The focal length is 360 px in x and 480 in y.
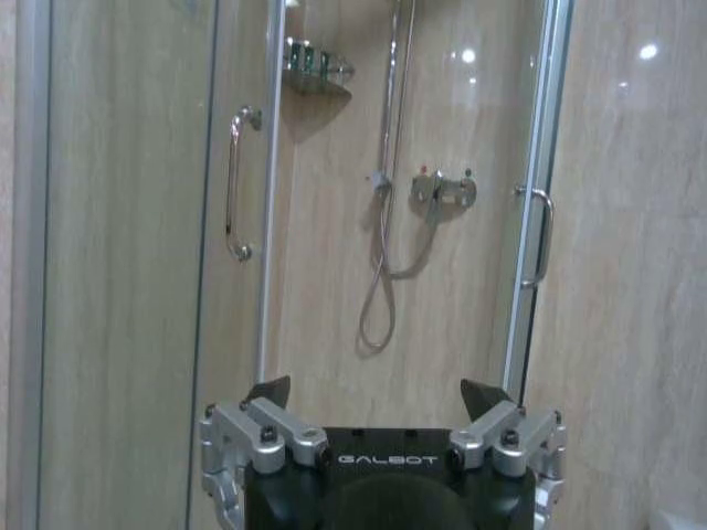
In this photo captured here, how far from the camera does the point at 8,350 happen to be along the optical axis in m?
0.613

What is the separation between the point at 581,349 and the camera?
1.070 metres

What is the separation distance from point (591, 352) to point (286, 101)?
116.4 centimetres

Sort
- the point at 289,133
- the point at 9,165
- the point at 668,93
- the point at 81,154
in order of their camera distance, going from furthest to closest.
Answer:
the point at 289,133 > the point at 668,93 > the point at 81,154 > the point at 9,165

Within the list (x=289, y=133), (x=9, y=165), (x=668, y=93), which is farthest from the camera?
(x=289, y=133)

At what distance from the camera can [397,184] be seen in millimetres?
1239

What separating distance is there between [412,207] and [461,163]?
18.8 centimetres

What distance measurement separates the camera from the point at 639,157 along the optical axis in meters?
1.015

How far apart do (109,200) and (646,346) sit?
1.336m

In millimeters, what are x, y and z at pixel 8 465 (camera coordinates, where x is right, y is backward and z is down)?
(-622, -631, 262)

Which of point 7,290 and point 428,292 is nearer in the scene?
point 7,290

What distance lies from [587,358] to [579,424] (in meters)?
0.153

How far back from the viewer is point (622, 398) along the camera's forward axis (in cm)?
103.7

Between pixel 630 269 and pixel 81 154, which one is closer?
pixel 81 154

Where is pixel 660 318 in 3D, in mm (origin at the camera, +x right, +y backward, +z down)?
(843, -1005, 108)

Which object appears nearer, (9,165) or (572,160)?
(9,165)

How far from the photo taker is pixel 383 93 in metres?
1.246

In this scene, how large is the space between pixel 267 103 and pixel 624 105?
1.043 metres

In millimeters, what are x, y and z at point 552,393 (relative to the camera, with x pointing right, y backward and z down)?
(592, -1098, 290)

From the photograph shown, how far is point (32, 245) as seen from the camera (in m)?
0.628

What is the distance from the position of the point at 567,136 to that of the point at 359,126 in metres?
0.658

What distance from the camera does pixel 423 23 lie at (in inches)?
47.52

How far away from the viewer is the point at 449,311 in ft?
3.901
